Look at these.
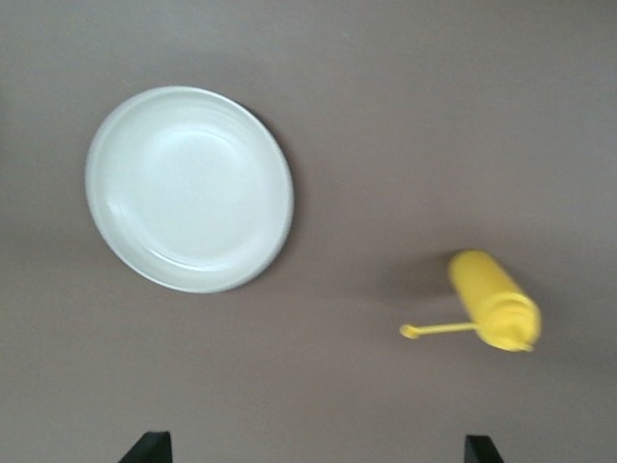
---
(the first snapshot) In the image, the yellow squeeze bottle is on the right.
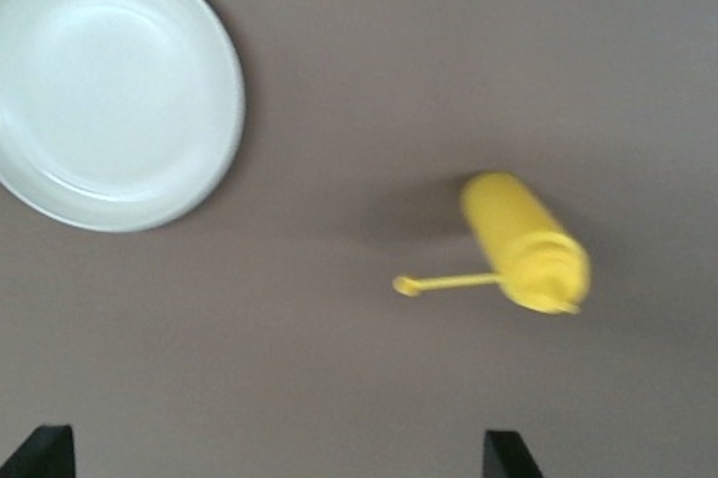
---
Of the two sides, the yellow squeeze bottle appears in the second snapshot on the right.
